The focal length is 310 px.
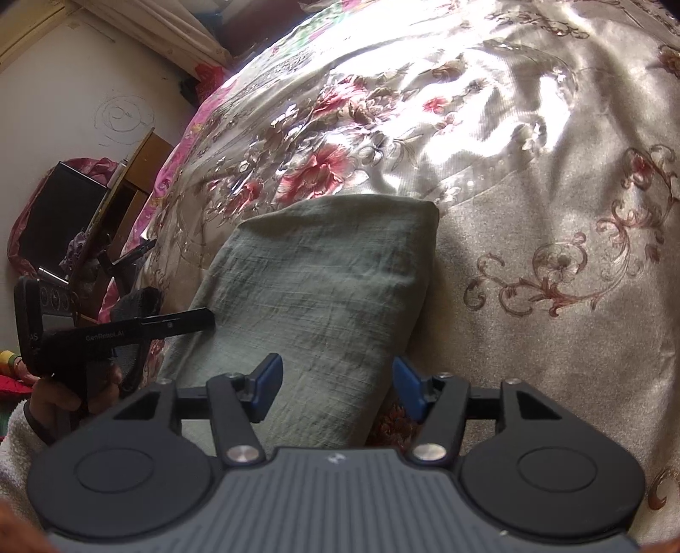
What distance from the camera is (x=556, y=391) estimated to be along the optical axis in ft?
0.450

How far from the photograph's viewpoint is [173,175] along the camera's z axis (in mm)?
996

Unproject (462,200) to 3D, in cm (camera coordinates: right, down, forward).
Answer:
(9.8, -6.5, 22.4)

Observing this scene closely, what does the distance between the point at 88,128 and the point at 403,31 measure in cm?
221.3

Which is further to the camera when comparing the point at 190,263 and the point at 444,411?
the point at 190,263

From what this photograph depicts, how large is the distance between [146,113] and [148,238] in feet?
5.834

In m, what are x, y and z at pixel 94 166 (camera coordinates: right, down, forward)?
(-1.516, -0.753, 1.466)

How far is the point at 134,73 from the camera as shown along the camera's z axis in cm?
172.4

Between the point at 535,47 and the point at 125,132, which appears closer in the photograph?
the point at 535,47

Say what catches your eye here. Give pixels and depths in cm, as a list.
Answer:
- bedspread (531,192): 18.9 cm
- pants (323,289): 20.5 cm
- wooden shelf (149,163): 141.7 cm

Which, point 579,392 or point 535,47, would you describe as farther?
point 535,47

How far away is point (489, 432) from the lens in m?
0.143

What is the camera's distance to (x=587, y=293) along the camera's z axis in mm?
142

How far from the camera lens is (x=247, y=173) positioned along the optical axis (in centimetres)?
47.8

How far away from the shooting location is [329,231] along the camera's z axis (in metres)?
0.221

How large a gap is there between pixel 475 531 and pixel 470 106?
1.080 ft

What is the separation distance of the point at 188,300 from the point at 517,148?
441mm

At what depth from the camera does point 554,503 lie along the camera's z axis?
0.117 feet
